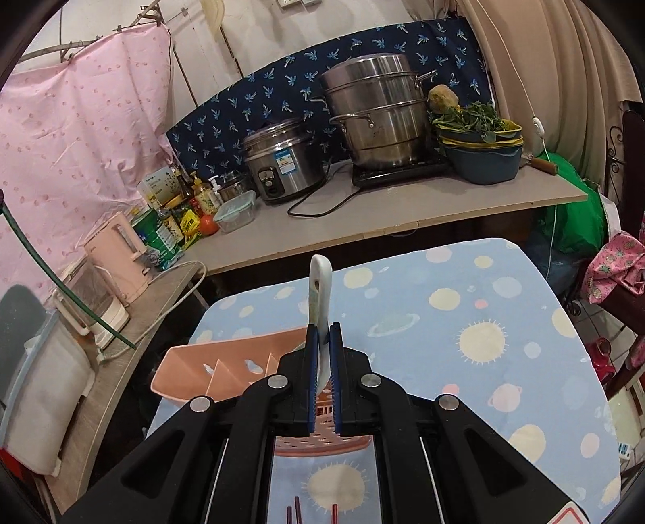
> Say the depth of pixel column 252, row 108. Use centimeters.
About 84.2 cm.
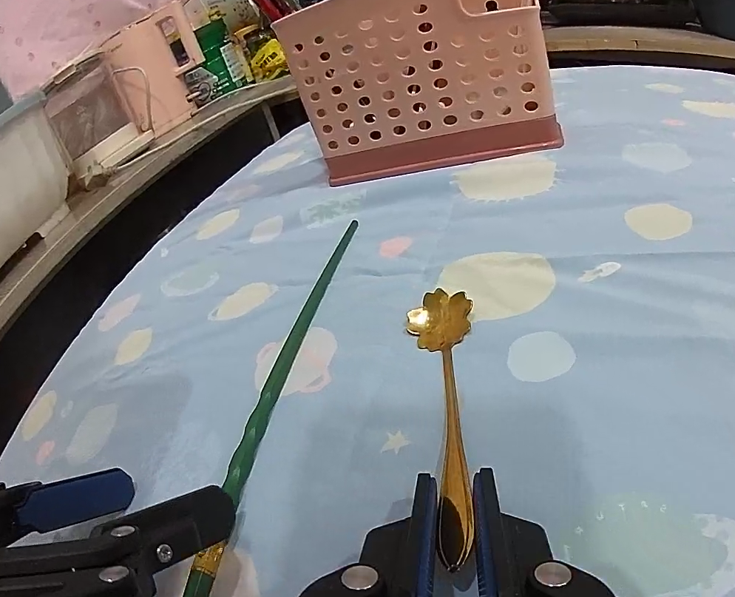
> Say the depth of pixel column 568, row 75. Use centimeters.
About 47.1 cm.
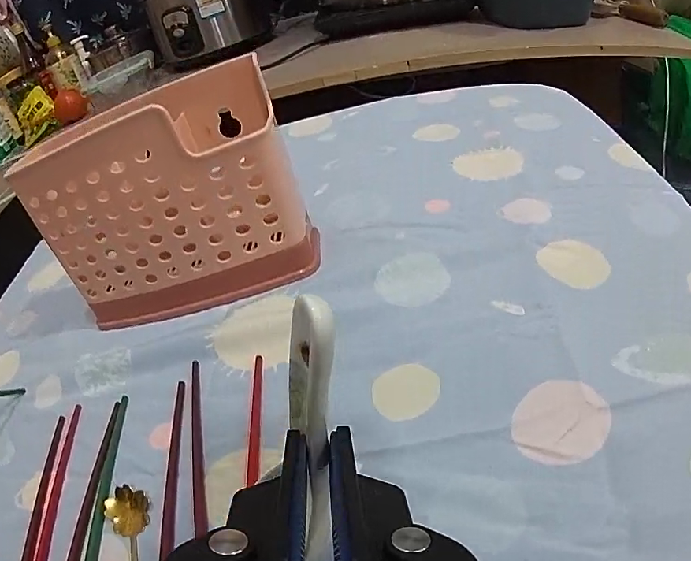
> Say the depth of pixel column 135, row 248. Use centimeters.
About 30.6 cm.
